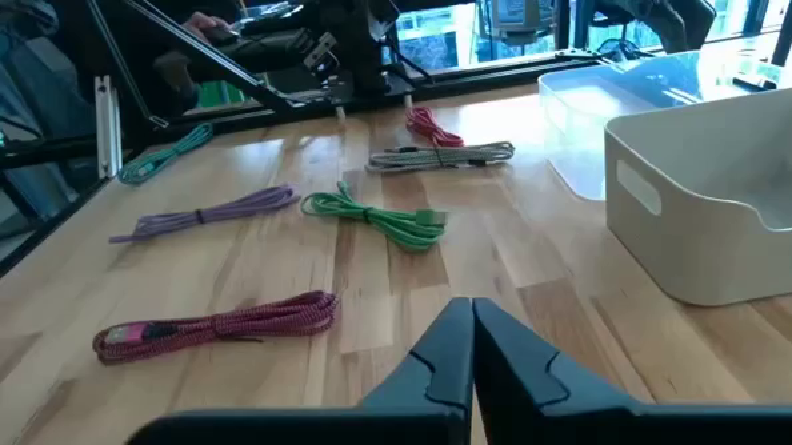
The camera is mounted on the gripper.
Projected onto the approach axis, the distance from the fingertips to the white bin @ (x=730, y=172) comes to 26.6 centimeters.
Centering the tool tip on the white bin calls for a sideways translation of 23.9 centimeters to the right.
